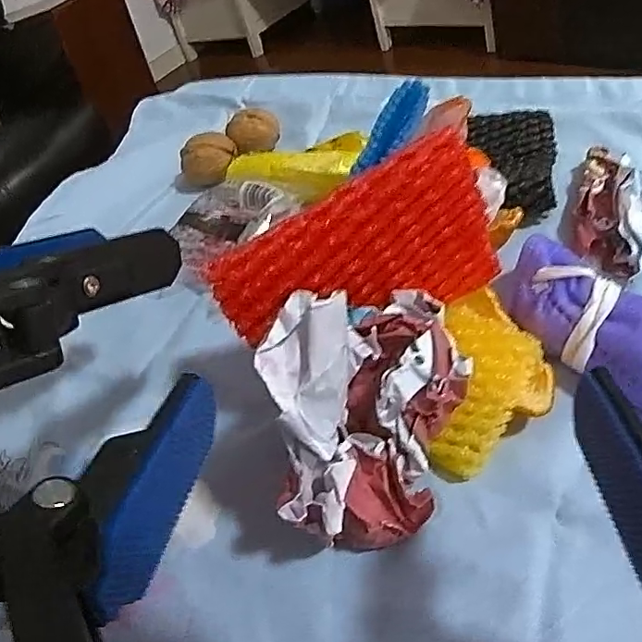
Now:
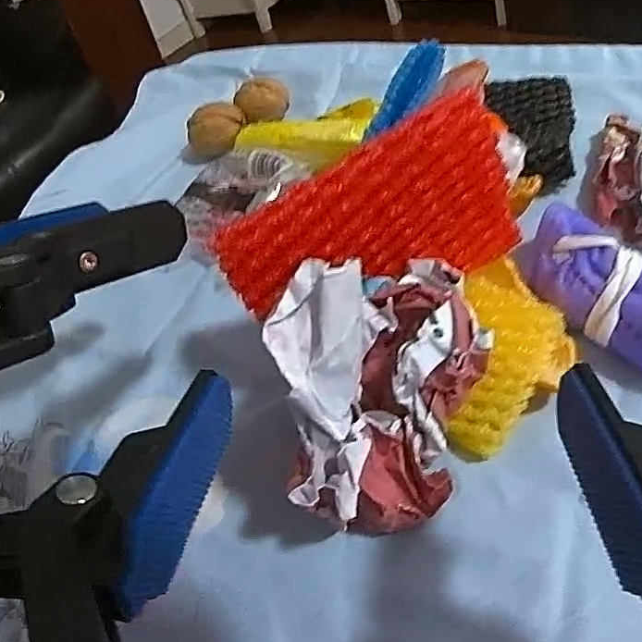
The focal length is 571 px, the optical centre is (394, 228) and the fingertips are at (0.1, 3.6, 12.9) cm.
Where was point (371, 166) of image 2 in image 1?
[357, 201]
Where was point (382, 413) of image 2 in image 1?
[366, 436]
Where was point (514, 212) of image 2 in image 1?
[494, 244]
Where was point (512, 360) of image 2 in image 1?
[490, 386]
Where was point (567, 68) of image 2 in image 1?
[550, 101]
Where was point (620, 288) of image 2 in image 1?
[596, 316]
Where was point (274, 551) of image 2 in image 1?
[264, 567]
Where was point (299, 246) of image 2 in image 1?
[288, 277]
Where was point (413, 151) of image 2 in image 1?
[397, 188]
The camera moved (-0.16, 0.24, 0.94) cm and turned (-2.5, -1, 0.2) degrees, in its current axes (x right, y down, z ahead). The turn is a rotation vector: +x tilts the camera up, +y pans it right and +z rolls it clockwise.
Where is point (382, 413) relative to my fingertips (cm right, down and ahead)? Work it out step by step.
In image 1: (366, 436)
Lens distortion: small
Without the rotation = (366, 436) rotated by (2.5, 1, -0.2) degrees = (377, 408)
Disparity in x = 377 - 382 = -5 px, too small to triangulate
Depth by eye ≈ 15.4 cm
Right of the camera ≈ -0.3 cm
Down from the camera ≈ 5.2 cm
Offset = (right, down, depth) - fingertips = (-0.3, 5.2, 15.4) - (0.1, 3.6, 12.9) = (-0.4, 1.6, 2.5) cm
Is that point where the fingertips would close? no
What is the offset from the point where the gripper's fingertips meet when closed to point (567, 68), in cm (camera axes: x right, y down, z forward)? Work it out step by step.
In image 1: (550, 101)
Lens distortion: too large to triangulate
Depth by eye ≈ 32.5 cm
Right of the camera ≈ 10.5 cm
Down from the camera ≈ -9.6 cm
Offset = (right, down, depth) - fingertips = (10.5, -9.6, 32.5) - (0.1, 3.6, 12.9) = (10.4, -13.2, 19.6) cm
Is that point where the fingertips would close? no
